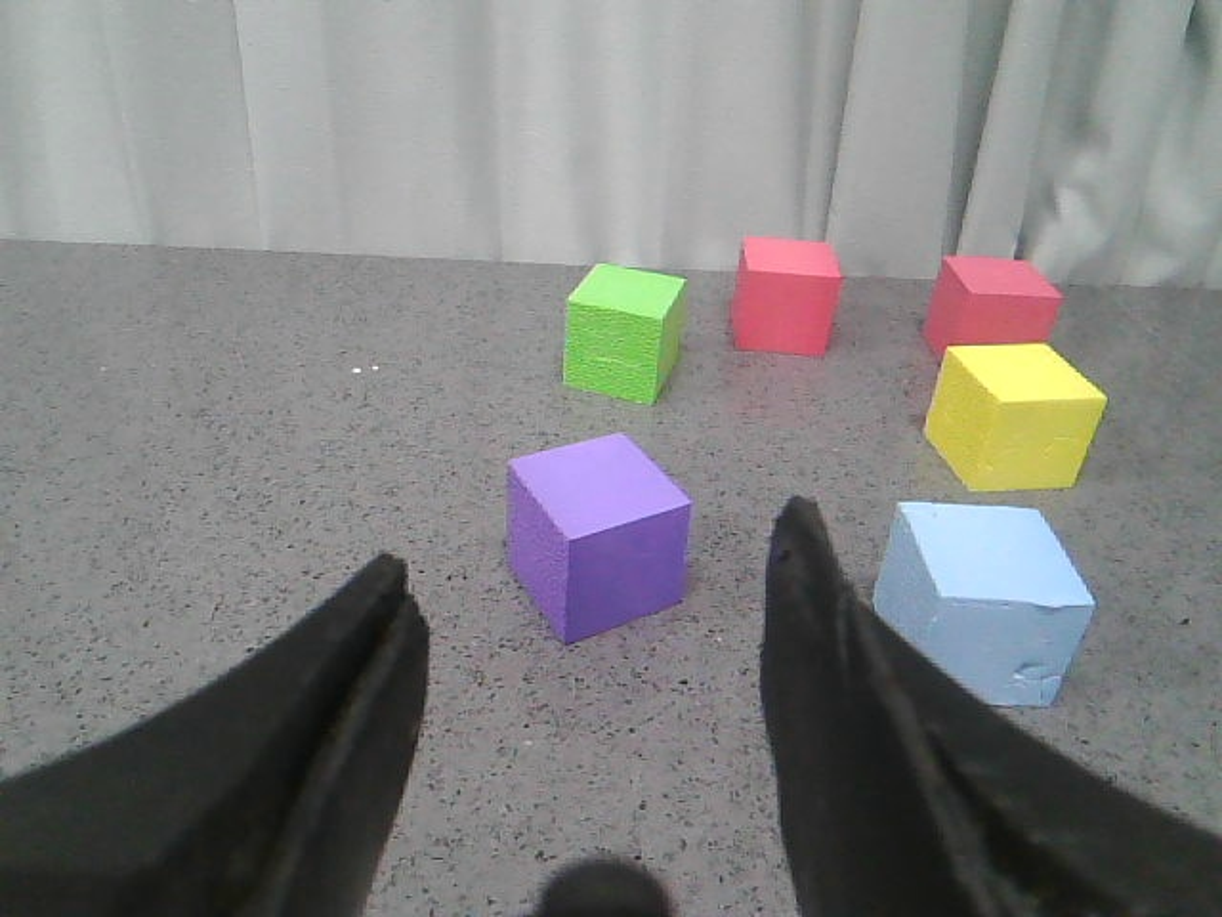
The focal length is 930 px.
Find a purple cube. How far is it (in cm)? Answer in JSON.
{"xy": [600, 520], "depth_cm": 38.2}
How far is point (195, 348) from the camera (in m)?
0.60
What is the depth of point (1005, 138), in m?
0.71
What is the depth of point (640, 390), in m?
0.57
